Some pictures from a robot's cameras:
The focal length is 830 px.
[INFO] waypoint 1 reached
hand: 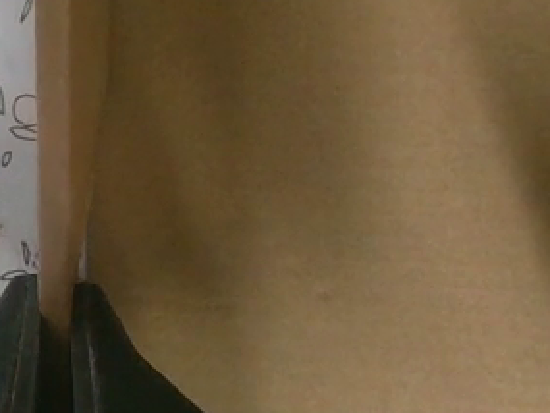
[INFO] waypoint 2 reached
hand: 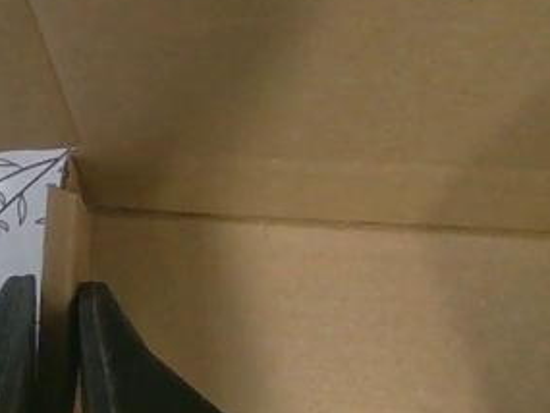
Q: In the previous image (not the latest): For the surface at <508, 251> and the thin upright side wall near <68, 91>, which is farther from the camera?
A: surface at <508, 251>
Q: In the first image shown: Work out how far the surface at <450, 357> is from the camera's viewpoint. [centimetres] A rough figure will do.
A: 15
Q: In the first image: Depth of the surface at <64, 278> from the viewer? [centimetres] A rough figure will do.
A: 13
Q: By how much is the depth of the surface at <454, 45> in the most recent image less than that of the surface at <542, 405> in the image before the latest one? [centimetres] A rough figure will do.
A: 5
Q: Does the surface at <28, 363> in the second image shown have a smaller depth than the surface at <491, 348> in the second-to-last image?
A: Yes.
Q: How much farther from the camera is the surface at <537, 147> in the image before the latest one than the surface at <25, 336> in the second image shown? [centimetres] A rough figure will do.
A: 3
